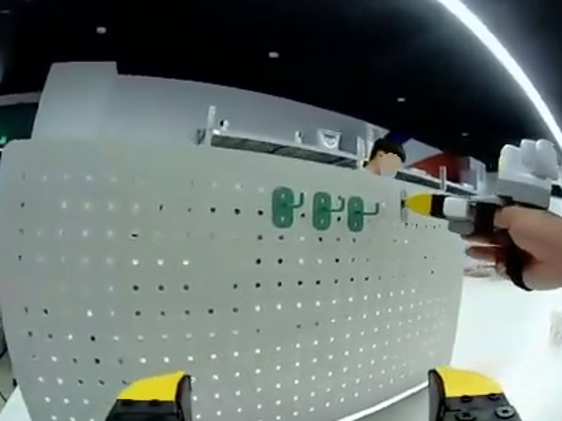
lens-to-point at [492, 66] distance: 2.17 m.
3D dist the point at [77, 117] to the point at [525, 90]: 4.27 m.
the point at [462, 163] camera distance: 4.37 m.
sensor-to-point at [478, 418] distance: 0.06 m.
